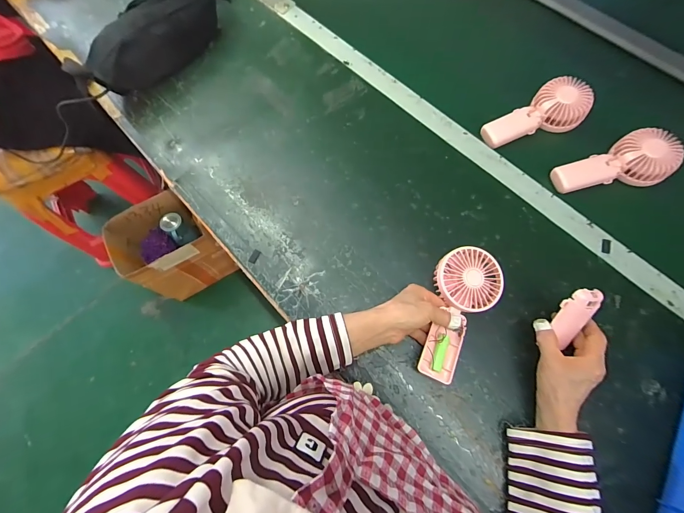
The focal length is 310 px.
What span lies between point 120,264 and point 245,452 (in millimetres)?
1063

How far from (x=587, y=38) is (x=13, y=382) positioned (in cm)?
188.4

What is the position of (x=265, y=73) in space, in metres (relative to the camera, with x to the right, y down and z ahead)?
(-0.152, -0.365, 0.626)

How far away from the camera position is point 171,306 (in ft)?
4.032

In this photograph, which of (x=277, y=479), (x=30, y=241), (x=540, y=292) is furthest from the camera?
(x=30, y=241)

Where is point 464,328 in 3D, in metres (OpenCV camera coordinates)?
(0.168, 0.098, 0.430)

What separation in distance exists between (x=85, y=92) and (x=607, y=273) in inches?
39.18

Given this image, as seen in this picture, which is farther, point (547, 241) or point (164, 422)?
point (547, 241)

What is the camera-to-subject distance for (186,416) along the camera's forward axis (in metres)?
0.239

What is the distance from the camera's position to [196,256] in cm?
102.2

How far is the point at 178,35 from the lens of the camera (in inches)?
23.56

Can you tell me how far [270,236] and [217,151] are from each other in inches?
7.82

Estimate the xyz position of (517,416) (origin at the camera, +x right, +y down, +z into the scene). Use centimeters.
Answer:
(23.2, 21.2, 41.8)

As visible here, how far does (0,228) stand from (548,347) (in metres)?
1.993

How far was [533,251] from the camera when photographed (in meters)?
0.492

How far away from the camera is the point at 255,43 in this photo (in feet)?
2.135

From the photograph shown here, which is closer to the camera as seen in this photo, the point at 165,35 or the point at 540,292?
the point at 540,292

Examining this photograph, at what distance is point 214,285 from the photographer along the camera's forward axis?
123.4cm

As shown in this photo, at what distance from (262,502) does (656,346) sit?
21.90 inches

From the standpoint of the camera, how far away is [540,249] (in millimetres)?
493

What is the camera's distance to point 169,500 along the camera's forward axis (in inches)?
6.08

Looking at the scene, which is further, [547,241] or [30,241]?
[30,241]

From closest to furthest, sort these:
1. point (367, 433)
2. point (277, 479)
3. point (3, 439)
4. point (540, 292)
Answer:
point (277, 479) → point (367, 433) → point (540, 292) → point (3, 439)
